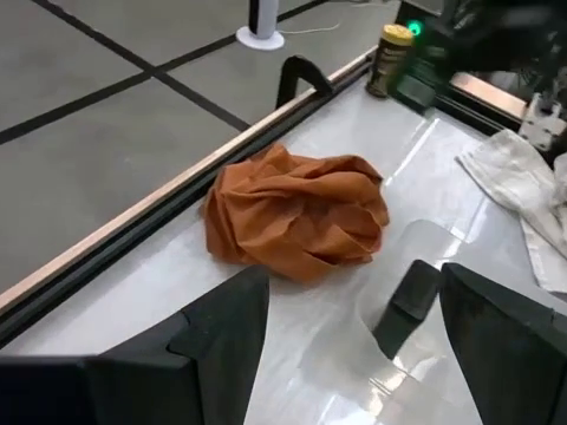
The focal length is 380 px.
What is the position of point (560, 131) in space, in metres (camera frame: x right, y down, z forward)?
(0.477, -0.140, 0.609)

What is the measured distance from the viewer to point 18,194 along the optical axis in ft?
4.941

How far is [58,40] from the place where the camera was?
2.213 m

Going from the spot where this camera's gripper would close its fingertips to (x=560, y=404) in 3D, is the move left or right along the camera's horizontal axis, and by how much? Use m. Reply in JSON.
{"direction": "right", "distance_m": 0.022}

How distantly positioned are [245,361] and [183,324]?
2.0 centimetres

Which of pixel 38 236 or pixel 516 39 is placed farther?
pixel 38 236

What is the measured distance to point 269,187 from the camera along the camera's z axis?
375 mm

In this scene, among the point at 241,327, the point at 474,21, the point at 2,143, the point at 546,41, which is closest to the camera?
the point at 241,327

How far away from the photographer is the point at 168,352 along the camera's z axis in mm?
61

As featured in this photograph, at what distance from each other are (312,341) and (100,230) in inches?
9.28

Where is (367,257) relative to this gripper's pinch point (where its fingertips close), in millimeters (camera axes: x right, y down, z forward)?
(68, 28, 288)

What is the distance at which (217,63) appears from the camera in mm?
2257

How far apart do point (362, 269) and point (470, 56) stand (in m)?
0.234

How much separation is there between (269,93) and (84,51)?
1.021 metres

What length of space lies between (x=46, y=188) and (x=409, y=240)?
1.515 m

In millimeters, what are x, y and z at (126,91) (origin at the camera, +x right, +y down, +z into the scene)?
(-771, -602, 1989)

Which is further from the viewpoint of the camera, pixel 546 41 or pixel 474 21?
pixel 474 21

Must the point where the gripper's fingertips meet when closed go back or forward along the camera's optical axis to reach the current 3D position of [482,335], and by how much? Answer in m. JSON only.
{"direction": "back", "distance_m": 0.030}

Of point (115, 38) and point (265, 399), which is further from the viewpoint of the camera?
point (115, 38)

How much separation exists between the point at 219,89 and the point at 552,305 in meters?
1.962

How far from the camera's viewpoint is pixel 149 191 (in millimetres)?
1575

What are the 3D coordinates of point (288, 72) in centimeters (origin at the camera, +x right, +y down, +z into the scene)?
(1.0, -22.7, 62.3)

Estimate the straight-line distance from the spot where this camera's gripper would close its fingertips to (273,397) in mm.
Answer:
256

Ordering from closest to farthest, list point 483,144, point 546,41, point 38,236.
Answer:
point 546,41
point 483,144
point 38,236

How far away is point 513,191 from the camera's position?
0.503 meters

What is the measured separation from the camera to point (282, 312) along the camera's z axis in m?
0.372

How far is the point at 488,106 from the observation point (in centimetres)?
63.7
